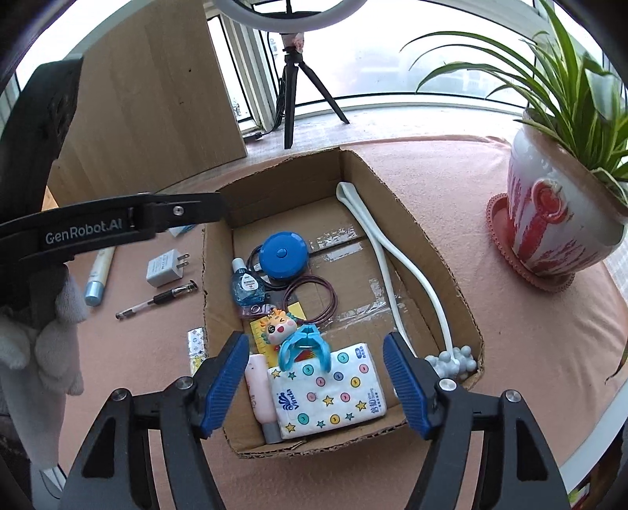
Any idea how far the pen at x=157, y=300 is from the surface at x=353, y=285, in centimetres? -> 21.9cm
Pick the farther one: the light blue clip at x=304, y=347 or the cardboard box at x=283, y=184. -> the cardboard box
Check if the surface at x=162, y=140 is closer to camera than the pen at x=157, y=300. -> no
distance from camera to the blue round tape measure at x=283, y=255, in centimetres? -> 22.0cm
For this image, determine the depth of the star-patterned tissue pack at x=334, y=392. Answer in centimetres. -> 14.3cm
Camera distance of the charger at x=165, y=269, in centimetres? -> 24.0cm
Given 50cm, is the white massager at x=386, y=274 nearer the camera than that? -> yes
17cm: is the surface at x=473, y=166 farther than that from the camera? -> yes
